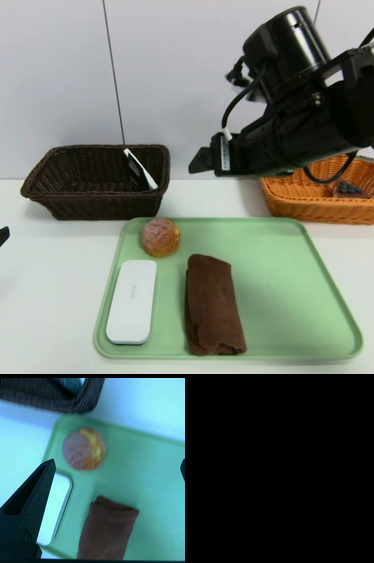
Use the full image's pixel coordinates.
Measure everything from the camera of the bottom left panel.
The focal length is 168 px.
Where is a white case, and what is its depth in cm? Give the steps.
Position in the image: (54, 506)
Edge pixels: (44, 545), (64, 475)
Size in the image = √((64 − 44)² + (545 − 475)²) = 73 px
True size ≈ 13.3 cm
Depth = focal length × true size / size in the image = 168 × 13.3 / 73 = 30.6 cm
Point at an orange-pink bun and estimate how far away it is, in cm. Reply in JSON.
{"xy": [84, 448], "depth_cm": 27.4}
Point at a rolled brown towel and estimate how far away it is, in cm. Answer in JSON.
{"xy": [106, 529], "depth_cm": 24.1}
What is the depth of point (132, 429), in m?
0.32
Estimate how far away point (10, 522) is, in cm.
7.3
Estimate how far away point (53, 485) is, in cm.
31.4
